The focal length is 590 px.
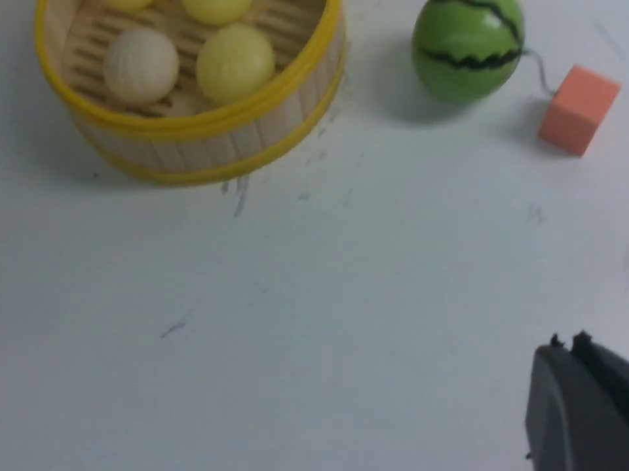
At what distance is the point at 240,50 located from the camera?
0.41 meters

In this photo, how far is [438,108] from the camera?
17.62 inches

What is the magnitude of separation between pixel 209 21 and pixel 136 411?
289 millimetres

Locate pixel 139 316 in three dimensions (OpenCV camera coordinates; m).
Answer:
(-0.121, 0.057, 0.416)

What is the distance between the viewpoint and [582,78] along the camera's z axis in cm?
39.5

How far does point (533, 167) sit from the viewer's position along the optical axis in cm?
41.6

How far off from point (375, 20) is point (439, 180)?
0.512 feet

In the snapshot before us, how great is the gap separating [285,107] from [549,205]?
0.19 metres

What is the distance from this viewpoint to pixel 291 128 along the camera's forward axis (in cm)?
43.5

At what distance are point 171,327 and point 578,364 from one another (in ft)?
1.13

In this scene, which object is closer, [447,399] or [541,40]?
[447,399]

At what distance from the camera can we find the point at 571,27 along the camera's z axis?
1.491 ft

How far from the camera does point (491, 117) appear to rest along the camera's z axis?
437 mm

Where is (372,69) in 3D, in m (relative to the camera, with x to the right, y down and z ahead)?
(0.046, -0.132, 0.471)

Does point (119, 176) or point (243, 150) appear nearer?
point (243, 150)

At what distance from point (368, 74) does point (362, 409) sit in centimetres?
25.7

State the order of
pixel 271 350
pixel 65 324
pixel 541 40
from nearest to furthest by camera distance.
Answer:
1. pixel 271 350
2. pixel 65 324
3. pixel 541 40

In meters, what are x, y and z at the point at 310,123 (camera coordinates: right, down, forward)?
(-0.003, -0.084, 0.448)

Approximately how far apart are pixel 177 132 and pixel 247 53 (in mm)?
75

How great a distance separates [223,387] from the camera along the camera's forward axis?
38.5 centimetres

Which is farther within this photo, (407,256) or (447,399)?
(407,256)

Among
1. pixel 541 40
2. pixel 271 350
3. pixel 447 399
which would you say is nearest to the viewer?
pixel 447 399

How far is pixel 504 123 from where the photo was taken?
1.421 ft
